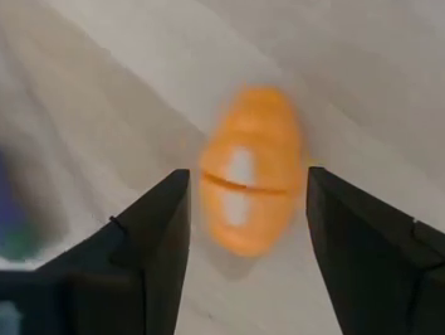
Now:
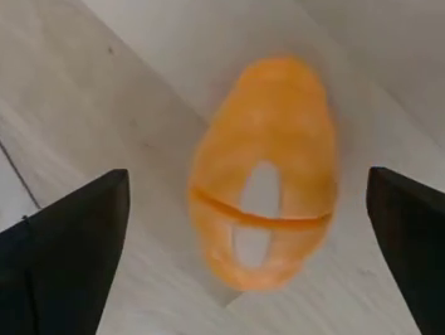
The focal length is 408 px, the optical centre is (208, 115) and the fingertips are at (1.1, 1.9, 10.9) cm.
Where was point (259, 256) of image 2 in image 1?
[243, 215]
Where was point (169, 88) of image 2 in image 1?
[180, 116]
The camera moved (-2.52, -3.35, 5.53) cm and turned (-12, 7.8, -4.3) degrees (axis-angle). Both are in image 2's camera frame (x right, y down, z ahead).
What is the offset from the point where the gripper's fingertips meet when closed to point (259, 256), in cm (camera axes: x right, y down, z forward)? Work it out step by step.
In image 1: (243, 215)
Lens distortion: small
Corrected for the turn = (243, 215) rotated by (12, -7.8, 4.3) degrees = (183, 128)
Parallax in y = 128 - 256 = -128 px
Pixels from centre = 128 - 115 = 13 px
Depth = (focal length · move down - pixels from centre · move ahead) / parallax = (408 · (-3.35) - 13 · 5.53) / (-128) = (-1366.8 - 71.89) / (-128) = -1438.69 / (-128) = 11.2 cm
Right of the camera = (x - centre x) · depth / focal length = (259 - 208) · 11.2 / 408 = 1.4 cm
Down from the camera = (y - centre y) · depth / focal length = (256 - 115) · 11.2 / 408 = 3.9 cm
From the fingertips = (right, down, depth) - fingertips = (1.4, 3.9, 11.2) - (1.1, 1.9, 10.9) = (0.3, 2.0, 0.3) cm
If I closed now, would that point be between the fingertips? no
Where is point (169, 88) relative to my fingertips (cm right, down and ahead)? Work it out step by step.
In image 1: (180, 116)
Lens distortion: small
Corrected for the turn = (180, 116) rotated by (12, -7.8, 4.3) degrees = (125, 24)
Parallax in y = 24 - 88 = -64 px
Pixels from centre = 24 - 115 = -91 px
Depth = (focal length · move down - pixels from centre · move ahead) / parallax = (408 · (-3.35) - (-91) · 5.53) / (-64) = (-1366.8 - (-503.23)) / (-64) = -863.57 / (-64) = 13.5 cm
Right of the camera = (x - centre x) · depth / focal length = (169 - 208) · 13.5 / 408 = -1.3 cm
Down from the camera = (y - centre y) · depth / focal length = (88 - 115) · 13.5 / 408 = -0.9 cm
From the fingertips = (right, down, depth) - fingertips = (-1.3, -0.9, 13.5) - (1.1, 1.9, 10.9) = (-2.4, -2.8, 2.6) cm
If I closed now, would that point be between the fingertips? no
